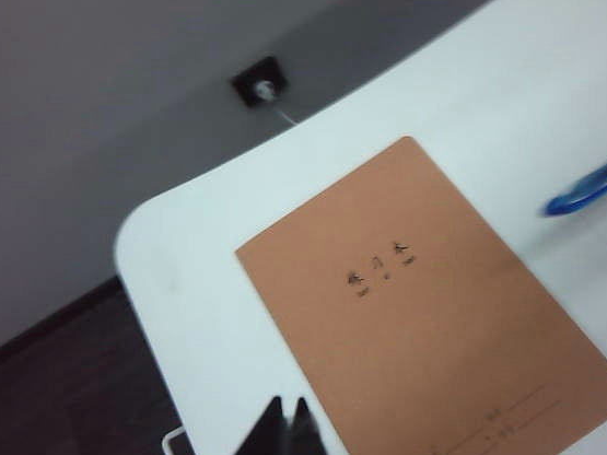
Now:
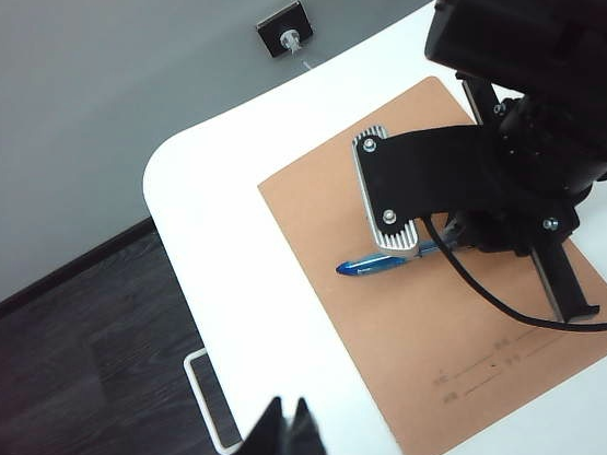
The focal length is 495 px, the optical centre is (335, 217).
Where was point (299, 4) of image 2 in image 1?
[272, 58]
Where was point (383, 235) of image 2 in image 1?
moved
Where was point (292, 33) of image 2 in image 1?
[267, 84]
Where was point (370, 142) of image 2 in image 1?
moved
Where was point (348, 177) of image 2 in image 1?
[328, 242]
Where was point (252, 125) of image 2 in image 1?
[228, 189]
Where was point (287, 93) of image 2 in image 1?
[263, 156]
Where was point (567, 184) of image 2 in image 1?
moved
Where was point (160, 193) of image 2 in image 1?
[134, 262]
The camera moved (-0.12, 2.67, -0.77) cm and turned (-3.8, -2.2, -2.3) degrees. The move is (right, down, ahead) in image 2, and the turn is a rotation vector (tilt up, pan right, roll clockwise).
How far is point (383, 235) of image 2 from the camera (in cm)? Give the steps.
In image 1: it moved, so can't triangulate
Estimated depth: about 25.5 cm
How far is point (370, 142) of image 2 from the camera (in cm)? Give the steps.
In image 1: it moved, so can't triangulate
Estimated depth: about 26.5 cm
